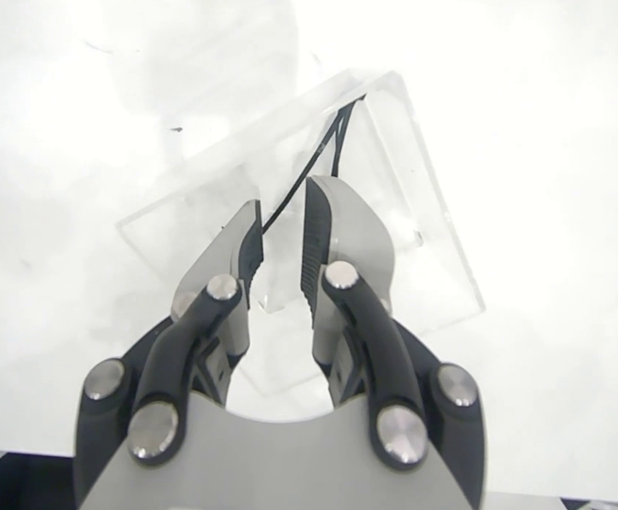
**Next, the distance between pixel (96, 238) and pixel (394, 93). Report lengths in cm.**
14.1cm

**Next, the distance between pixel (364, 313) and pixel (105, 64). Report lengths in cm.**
12.1cm

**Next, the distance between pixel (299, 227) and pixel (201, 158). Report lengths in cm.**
5.2cm

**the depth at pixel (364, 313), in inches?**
3.2in

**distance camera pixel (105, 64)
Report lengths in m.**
0.102m

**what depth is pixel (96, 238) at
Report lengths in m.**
0.139m

